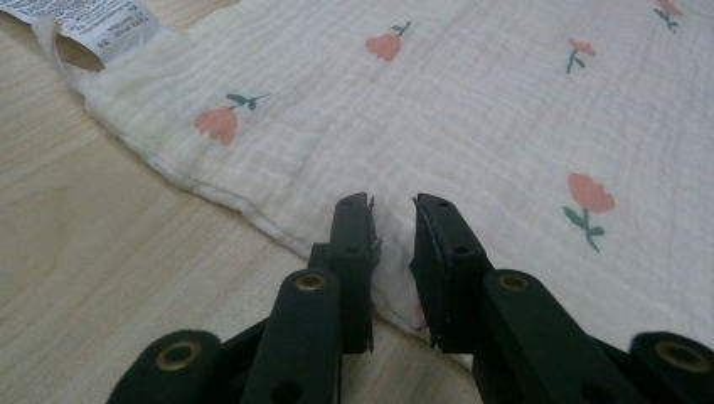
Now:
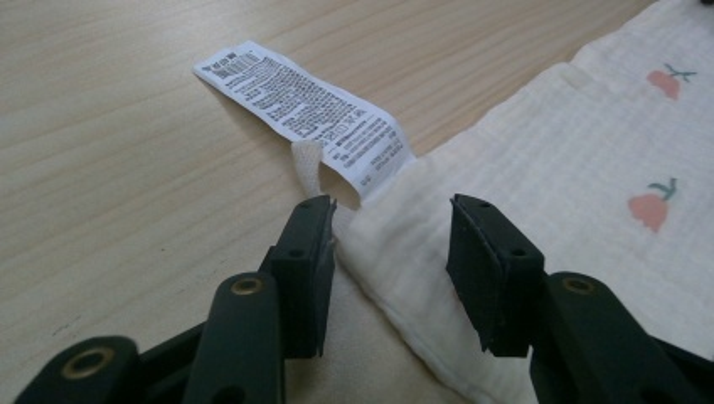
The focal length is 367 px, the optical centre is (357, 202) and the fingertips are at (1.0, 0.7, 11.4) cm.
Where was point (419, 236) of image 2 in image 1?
[165, 86]
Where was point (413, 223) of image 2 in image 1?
[159, 76]
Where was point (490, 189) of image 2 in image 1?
[240, 48]
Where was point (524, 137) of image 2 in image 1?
[281, 7]
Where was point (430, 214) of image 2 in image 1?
[180, 71]
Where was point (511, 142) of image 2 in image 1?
[268, 12]
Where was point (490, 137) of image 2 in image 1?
[248, 10]
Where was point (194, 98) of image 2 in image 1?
out of view
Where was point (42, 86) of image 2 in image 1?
out of view
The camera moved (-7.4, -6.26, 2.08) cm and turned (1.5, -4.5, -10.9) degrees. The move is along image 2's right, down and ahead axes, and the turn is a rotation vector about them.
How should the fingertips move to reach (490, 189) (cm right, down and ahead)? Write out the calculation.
Match in image 1: (240, 48)
Lens distortion: small
Without the rotation = (240, 48) rotated by (-1.5, 4.5, 10.9) degrees = (301, 46)
Parallax in x = 301 - 490 = -189 px
Pixels from centre = 301 - 357 = -56 px
Depth = (focal length × move right - pixels from centre × move ahead) / parallax = (367 × (-7.4) - (-56) × 2.08) / (-189) = (-2715.8 - (-116.48)) / (-189) = -2599.32 / (-189) = 13.8 cm
Right of the camera = (x - centre x) × depth / focal length = (490 - 357) × 13.8 / 367 = 5.0 cm
Down from the camera = (y - centre y) × depth / focal length = (189 - 202) × 13.8 / 367 = -0.5 cm
From the fingertips = (right, down, depth) - fingertips = (5.0, -0.5, 13.8) - (1.0, 0.7, 11.4) = (4.0, -1.2, 2.4) cm
If I closed now, would that point be between the fingertips? no
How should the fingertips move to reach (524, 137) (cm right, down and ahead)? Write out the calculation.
Match in image 1: (281, 7)
Lens distortion: small
Without the rotation = (281, 7) rotated by (-1.5, 4.5, 10.9) degrees = (348, 13)
Parallax in x = 348 - 524 = -176 px
Pixels from centre = 348 - 357 = -9 px
Depth = (focal length × move right - pixels from centre × move ahead) / parallax = (367 × (-7.4) - (-9) × 2.08) / (-176) = (-2715.8 - (-18.72)) / (-176) = -2697.08 / (-176) = 15.3 cm
Right of the camera = (x - centre x) × depth / focal length = (524 - 357) × 15.3 / 367 = 7.0 cm
Down from the camera = (y - centre y) × depth / focal length = (137 - 202) × 15.3 / 367 = -2.7 cm
From the fingertips = (right, down, depth) - fingertips = (7.0, -2.7, 15.3) - (1.0, 0.7, 11.4) = (6.0, -3.4, 3.9) cm
If I closed now, would that point be between the fingertips? no
